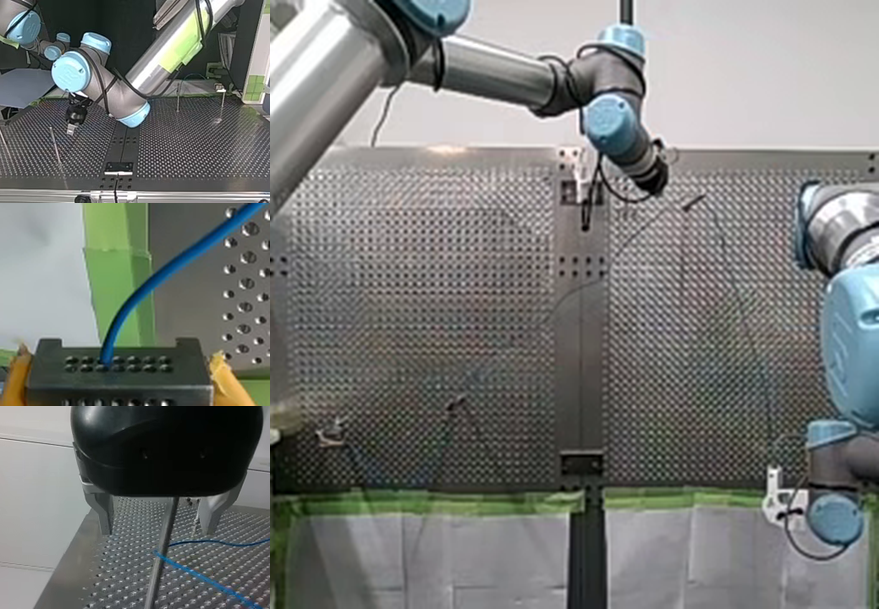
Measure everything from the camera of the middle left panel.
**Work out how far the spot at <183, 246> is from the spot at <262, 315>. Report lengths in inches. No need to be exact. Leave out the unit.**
3

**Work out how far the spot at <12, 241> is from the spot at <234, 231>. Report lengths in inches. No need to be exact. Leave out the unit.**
6

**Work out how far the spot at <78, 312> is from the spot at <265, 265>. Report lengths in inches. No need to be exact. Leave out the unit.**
6

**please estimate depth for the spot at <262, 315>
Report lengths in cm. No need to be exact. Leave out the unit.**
33

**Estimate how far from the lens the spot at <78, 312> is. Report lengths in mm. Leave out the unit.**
378

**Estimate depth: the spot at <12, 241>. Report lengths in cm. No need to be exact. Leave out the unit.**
34

